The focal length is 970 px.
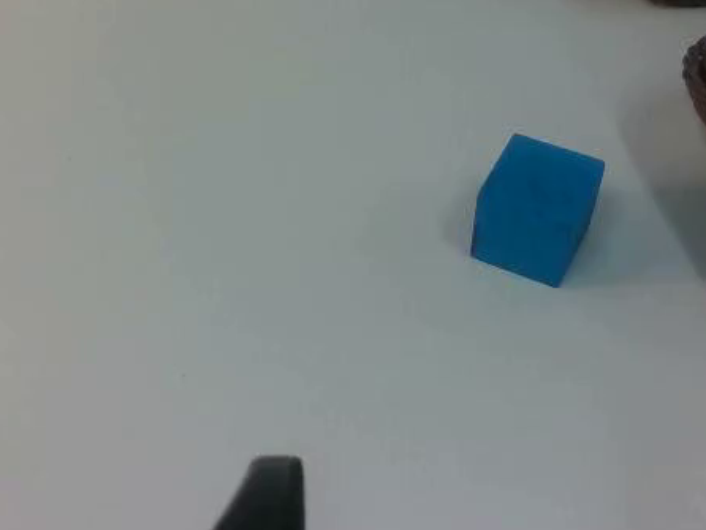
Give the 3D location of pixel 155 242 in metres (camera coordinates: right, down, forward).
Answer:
(-0.106, -0.012, 0.522)

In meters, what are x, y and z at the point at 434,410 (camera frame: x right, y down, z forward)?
(0.038, 0.068, 0.452)

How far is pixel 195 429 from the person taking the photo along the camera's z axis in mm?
448

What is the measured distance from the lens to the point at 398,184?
0.55 meters

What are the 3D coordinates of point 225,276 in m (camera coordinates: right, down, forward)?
(-0.067, 0.006, 0.507)

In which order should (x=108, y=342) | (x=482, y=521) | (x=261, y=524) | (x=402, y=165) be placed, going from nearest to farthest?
1. (x=261, y=524)
2. (x=482, y=521)
3. (x=108, y=342)
4. (x=402, y=165)

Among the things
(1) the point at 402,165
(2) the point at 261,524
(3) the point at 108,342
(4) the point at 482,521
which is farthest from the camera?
(1) the point at 402,165

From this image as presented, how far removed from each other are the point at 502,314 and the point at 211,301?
5.82 inches

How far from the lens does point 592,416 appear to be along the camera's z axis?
449 mm

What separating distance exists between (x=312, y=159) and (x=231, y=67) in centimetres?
10.1

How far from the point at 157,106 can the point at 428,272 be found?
0.685ft

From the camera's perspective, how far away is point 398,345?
476mm

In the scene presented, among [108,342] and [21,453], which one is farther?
[108,342]

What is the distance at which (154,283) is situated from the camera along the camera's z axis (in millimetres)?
504

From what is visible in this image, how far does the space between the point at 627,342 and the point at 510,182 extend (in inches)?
3.77

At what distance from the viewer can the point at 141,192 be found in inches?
21.54

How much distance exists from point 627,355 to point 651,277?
5.2 centimetres

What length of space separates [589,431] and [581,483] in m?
0.03

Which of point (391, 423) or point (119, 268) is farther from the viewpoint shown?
point (119, 268)

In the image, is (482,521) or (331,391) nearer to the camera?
(482,521)

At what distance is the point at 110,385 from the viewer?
0.46 metres

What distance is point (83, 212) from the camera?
21.14 inches

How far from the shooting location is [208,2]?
662 mm
